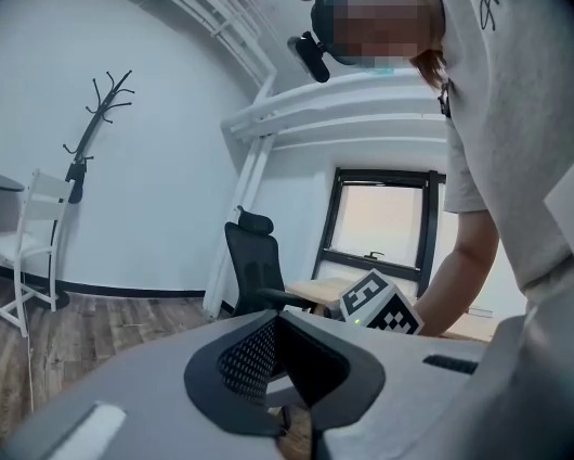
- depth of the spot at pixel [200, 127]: 1.40 m
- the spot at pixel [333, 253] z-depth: 1.53 m
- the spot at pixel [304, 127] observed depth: 1.46 m
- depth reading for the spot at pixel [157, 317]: 0.98 m
